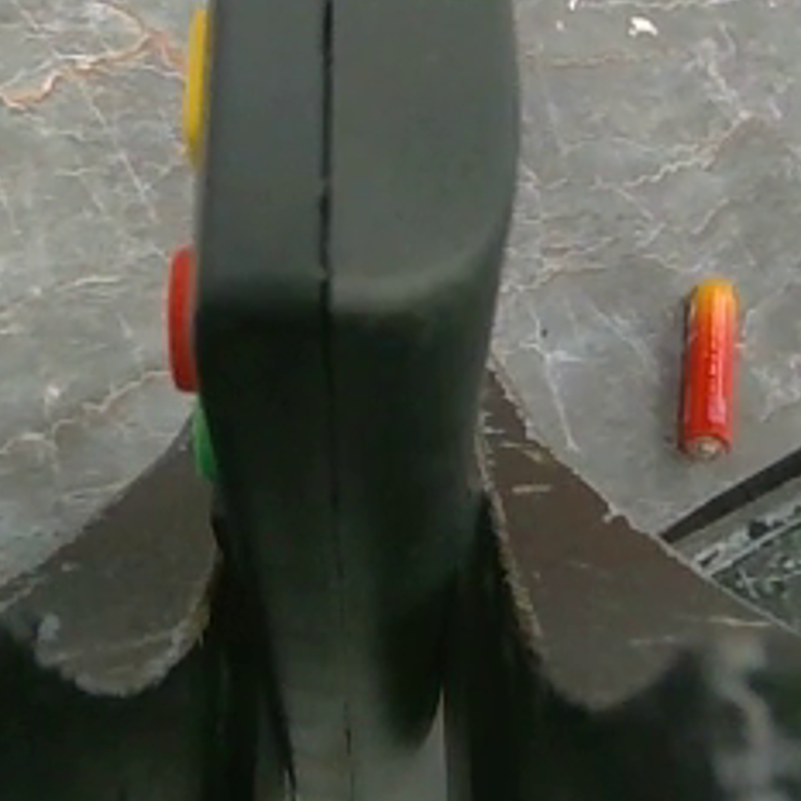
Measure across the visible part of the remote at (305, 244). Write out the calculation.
Actual span ≈ 1.5 cm
Edges: (193, 240), (502, 252)
Span in pixels = √((502 - 193)² + (252 - 240)²) = 309 px
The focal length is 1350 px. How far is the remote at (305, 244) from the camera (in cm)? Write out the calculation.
Depth = focal length · actual span / span in pixels = 1350 · 1.5 / 309 = 6.6 cm
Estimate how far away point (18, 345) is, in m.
0.23
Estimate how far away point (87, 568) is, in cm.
9.0
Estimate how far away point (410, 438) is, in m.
0.07
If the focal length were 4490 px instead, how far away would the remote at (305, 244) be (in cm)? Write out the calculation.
Depth = focal length · actual span / span in pixels = 4490 · 1.5 / 309 = 21.8 cm
